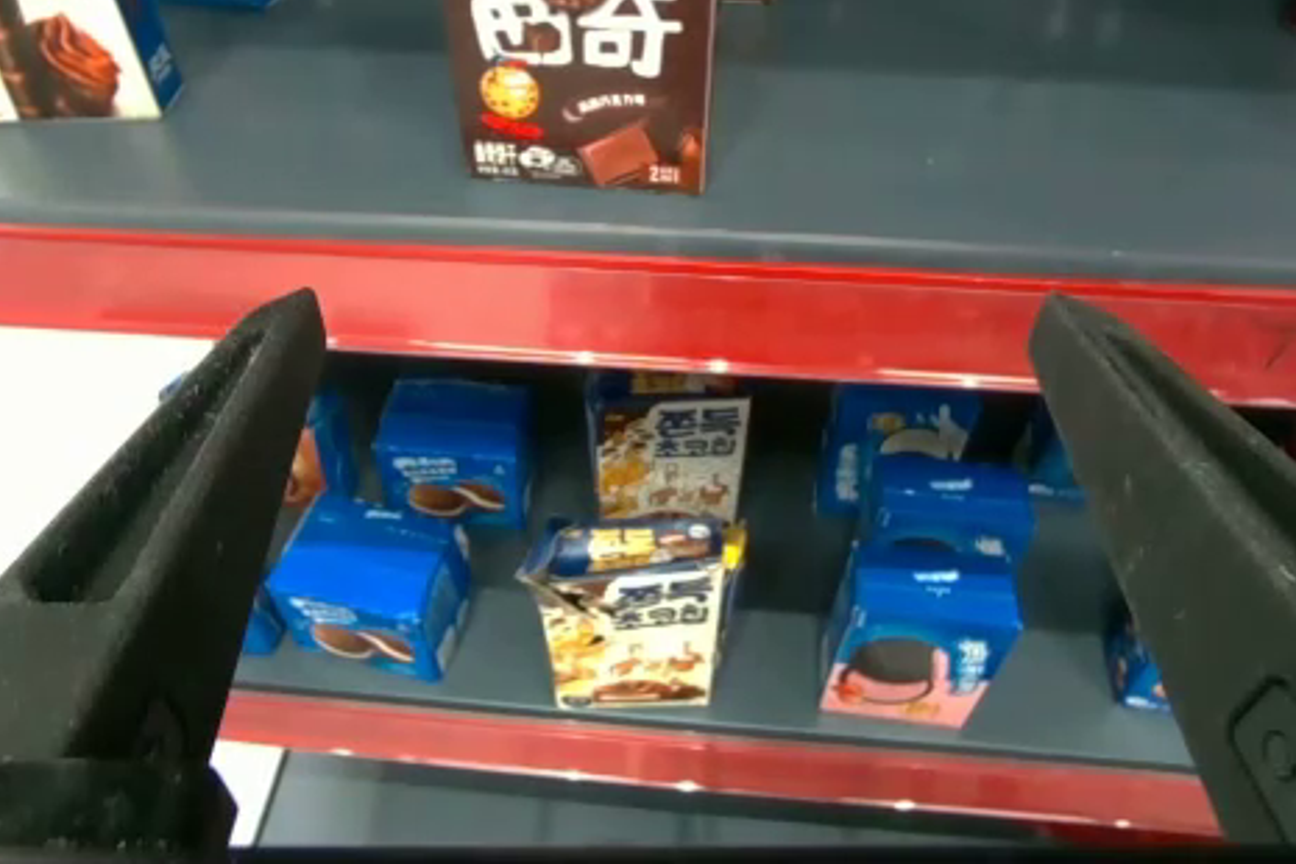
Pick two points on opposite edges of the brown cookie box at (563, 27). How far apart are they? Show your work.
Physical span: about 8.7 cm
Edge pixels: (450, 27), (712, 27)
Span in pixels = 712 - 450 = 262 px
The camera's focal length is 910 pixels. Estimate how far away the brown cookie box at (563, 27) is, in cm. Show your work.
Distance = focal length * physical span / span in pixels = 910 * 8.7 / 262 = 30.2 cm
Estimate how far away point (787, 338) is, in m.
0.32
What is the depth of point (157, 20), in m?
0.37
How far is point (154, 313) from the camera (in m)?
0.34
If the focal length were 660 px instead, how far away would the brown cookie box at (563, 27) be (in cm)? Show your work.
Distance = focal length * physical span / span in pixels = 660 * 8.7 / 262 = 21.9 cm
